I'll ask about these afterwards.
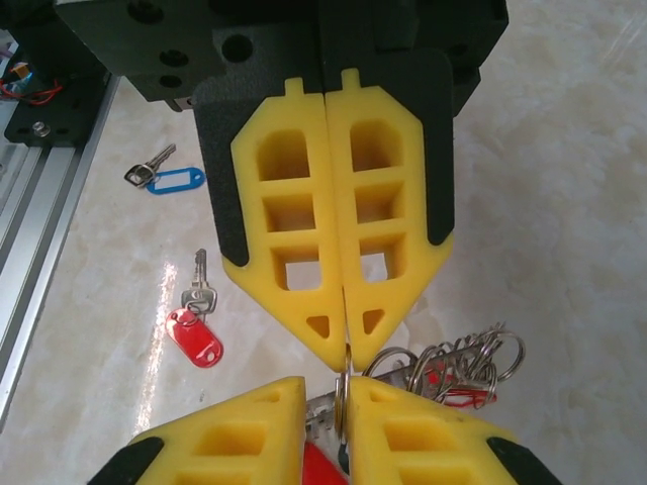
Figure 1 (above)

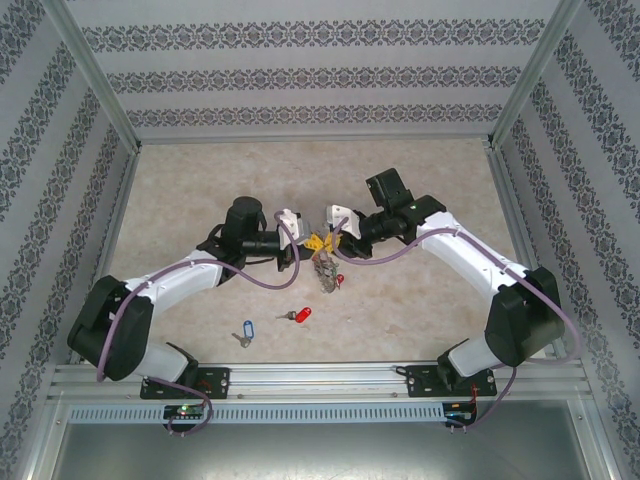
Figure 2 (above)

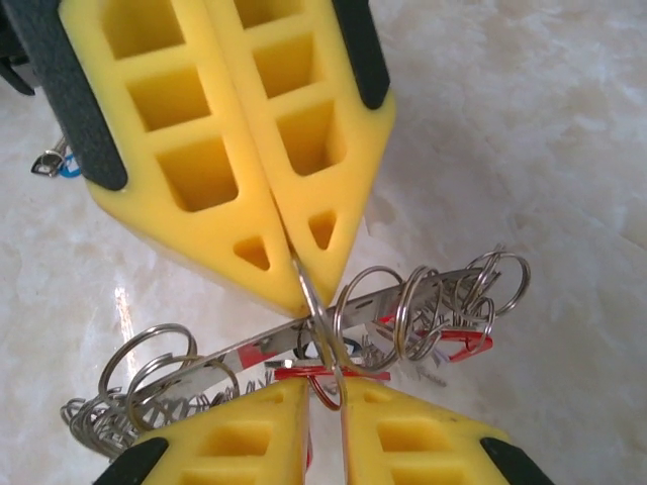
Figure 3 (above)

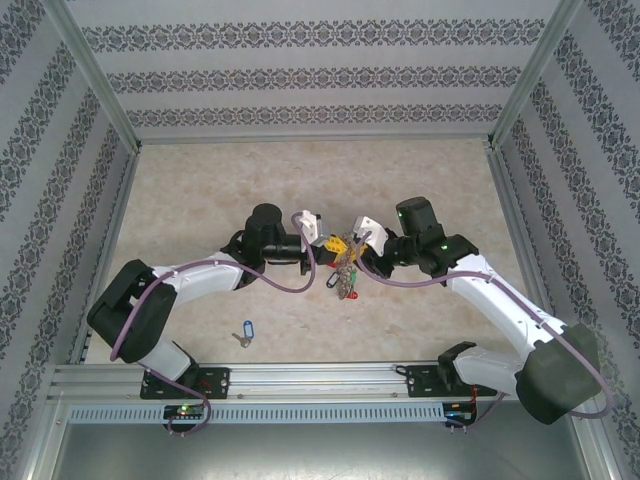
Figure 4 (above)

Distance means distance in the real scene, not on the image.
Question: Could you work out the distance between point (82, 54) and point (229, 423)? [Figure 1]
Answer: Close to 41.5 cm.

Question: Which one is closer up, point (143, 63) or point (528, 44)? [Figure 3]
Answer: point (143, 63)

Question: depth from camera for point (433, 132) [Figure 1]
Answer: Depth: 8.2 cm.

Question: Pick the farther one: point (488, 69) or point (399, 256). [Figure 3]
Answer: Point (488, 69) lies farther out.

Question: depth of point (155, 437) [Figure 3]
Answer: 6.5 cm.

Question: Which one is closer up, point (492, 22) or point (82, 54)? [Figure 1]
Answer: Point (492, 22) is closer to the camera.

